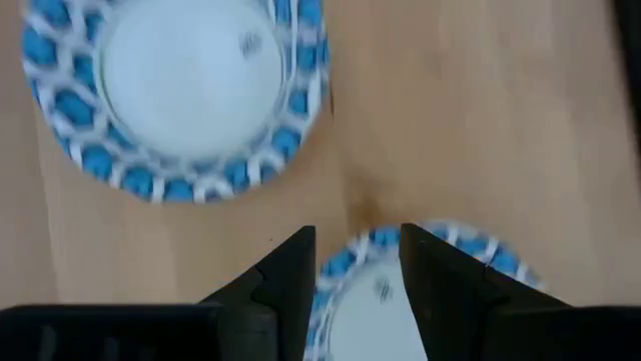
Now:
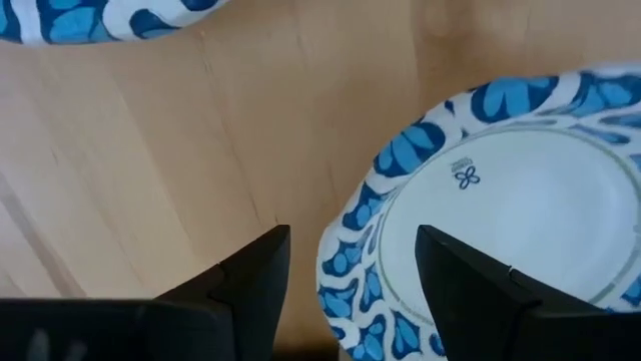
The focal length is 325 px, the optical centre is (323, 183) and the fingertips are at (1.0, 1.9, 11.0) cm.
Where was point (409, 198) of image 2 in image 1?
[345, 307]
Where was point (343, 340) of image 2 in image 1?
out of view
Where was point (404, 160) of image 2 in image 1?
[336, 271]
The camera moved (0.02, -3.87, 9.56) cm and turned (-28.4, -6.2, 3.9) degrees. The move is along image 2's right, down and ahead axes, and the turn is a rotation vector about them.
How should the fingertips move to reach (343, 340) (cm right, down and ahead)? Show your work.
In image 1: out of view, so can't triangulate
Estimated depth ≈ 15.8 cm
Right of the camera = (x - centre x) · depth / focal length = (343 - 323) · 15.8 / 325 = 1.0 cm
Down from the camera = (y - centre y) · depth / focal length = (340 - 183) · 15.8 / 325 = 7.6 cm
Offset = (right, down, depth) - fingertips = (1.0, 7.6, 15.8) - (1.0, 1.9, 11.0) = (0.0, 5.7, 4.8) cm
If I closed now, would that point be between the fingertips? no
